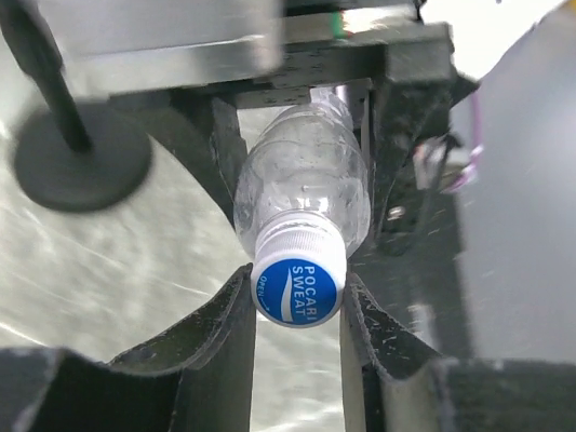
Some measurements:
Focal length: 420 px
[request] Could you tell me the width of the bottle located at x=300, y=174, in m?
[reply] Best guess: 0.058 m.
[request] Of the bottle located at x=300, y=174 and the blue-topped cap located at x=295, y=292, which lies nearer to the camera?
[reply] The blue-topped cap is in front.
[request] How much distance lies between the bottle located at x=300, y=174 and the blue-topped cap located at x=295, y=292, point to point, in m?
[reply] Straight line: 0.053 m.
